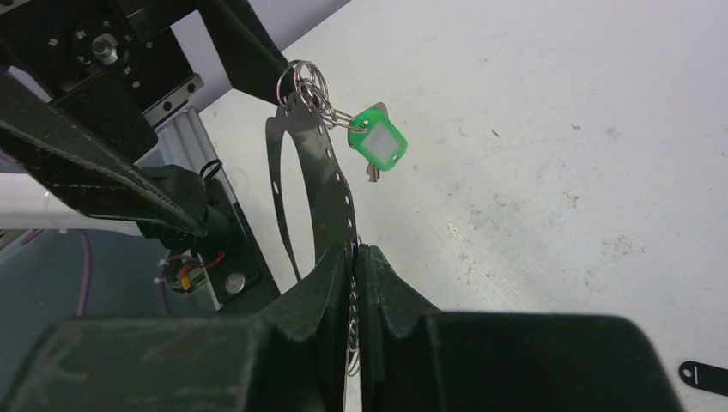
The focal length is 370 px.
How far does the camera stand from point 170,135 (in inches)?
26.73

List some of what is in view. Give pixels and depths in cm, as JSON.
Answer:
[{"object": "green-tagged key", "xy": [380, 144], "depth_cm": 16.6}]

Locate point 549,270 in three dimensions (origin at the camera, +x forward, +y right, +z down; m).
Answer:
(0.394, 0.199, 0.069)

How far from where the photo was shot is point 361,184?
510mm

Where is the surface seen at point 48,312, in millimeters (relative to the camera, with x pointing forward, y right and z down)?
(599, -510, 175)

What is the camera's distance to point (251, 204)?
55.8 cm

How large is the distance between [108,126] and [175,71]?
5.4cm

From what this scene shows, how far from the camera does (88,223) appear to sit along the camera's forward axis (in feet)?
1.382

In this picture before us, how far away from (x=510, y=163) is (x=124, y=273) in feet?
1.945

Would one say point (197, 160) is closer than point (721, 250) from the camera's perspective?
No

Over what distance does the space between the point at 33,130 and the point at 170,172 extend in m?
0.309

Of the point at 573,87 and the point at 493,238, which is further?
the point at 573,87

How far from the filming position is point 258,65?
0.704 ft

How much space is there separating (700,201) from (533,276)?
0.182 m

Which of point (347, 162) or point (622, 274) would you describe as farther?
point (347, 162)

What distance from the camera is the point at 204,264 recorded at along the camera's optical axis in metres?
0.527

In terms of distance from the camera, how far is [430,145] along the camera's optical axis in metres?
0.500

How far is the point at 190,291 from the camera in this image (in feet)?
1.723
